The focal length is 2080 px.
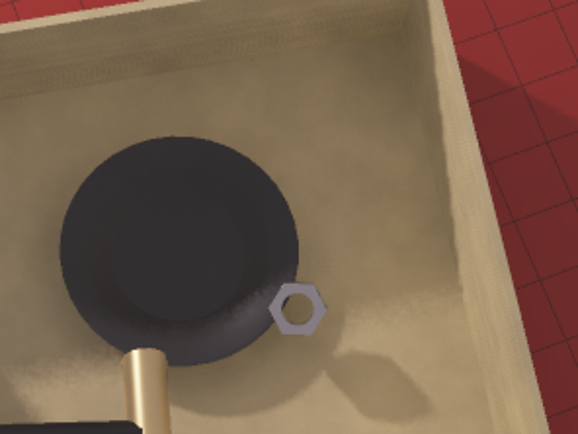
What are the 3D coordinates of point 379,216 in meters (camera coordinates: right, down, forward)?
(0.060, -0.001, 1.375)

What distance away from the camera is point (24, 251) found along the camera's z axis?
1.348 meters

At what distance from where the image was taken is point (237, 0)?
1.296 meters

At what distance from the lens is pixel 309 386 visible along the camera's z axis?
1338 mm

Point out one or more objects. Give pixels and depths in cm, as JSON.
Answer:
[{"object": "plate", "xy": [178, 249], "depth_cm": 135.3}]

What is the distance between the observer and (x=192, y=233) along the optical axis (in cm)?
135.6

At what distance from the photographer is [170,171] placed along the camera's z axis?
1.360 m

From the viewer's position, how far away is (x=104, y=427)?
123.4 centimetres

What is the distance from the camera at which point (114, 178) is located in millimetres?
1351

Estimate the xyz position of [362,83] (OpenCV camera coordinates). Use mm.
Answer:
(49, -90, 1401)

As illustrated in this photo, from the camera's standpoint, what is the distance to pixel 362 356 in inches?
53.00
